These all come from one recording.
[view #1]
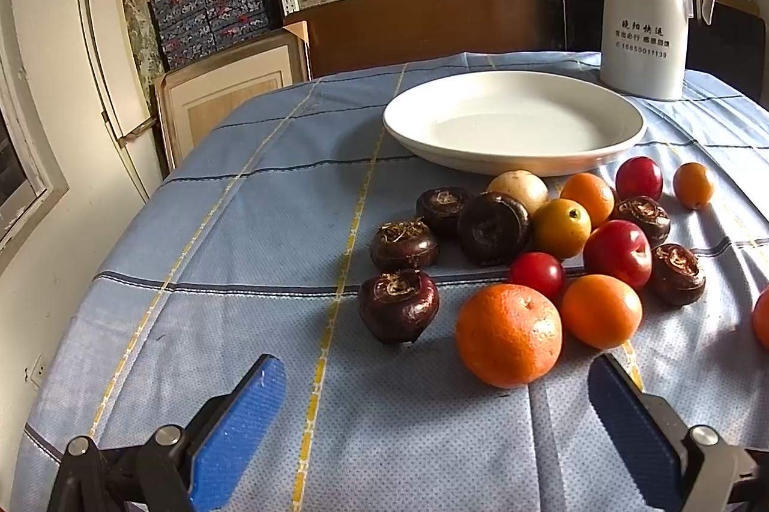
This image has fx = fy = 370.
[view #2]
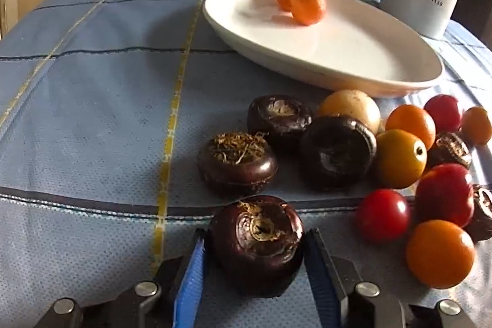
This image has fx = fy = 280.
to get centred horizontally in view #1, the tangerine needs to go left.
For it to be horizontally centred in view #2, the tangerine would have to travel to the left.
